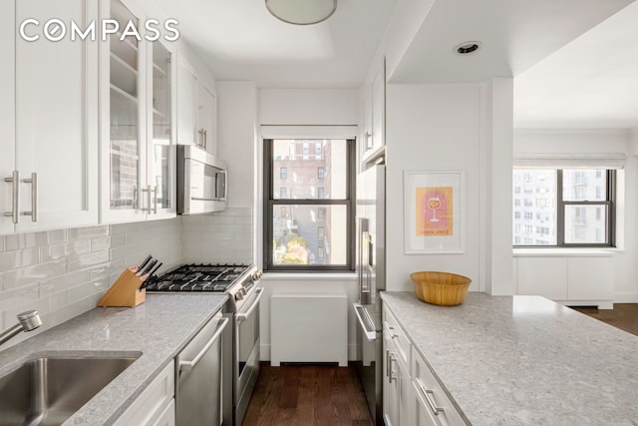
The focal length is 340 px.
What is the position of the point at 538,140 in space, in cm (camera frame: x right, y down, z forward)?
(314, -104, 489)

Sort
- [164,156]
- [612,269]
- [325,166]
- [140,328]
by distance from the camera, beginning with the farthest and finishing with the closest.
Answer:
1. [612,269]
2. [325,166]
3. [164,156]
4. [140,328]

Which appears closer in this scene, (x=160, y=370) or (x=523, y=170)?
(x=160, y=370)

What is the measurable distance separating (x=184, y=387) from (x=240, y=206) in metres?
1.76

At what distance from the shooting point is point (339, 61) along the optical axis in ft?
8.48

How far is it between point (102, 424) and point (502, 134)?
91.5 inches

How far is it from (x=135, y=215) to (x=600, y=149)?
5.94 m

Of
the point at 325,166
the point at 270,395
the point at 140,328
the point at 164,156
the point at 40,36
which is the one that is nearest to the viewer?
the point at 40,36

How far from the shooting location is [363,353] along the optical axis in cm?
261

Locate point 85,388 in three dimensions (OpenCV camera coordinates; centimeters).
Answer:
(-84, 63, 122)

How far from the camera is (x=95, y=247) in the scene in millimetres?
1761

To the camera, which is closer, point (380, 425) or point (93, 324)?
point (93, 324)

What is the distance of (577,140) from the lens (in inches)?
192

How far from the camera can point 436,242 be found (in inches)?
86.4

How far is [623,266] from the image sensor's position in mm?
4980

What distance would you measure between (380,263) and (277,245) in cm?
147

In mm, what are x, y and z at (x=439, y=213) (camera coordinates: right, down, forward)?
(770, 0, 2191)

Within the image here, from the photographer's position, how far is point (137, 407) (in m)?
1.05

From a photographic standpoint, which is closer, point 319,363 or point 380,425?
point 380,425

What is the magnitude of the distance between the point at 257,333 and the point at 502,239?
6.58ft

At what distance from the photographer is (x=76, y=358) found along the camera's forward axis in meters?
1.22

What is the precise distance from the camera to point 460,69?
1950 millimetres

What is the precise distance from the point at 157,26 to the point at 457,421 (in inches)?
86.8
